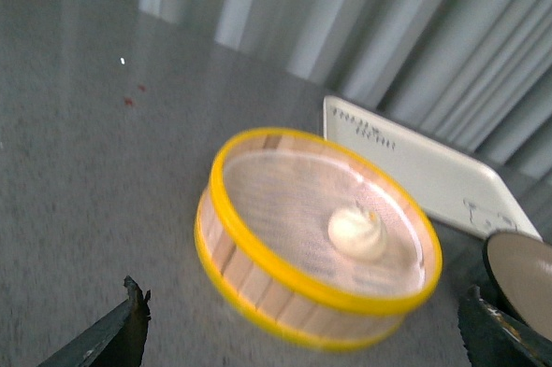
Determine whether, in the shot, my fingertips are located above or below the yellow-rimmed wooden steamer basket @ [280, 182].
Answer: Below.
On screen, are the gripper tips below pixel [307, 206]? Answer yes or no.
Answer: Yes.
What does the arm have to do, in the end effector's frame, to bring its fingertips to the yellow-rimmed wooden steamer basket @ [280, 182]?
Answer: Right: 0.006m, then down: 0.077m, then forward: 0.272m.
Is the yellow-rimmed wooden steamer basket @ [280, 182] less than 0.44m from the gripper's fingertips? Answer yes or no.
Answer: Yes.
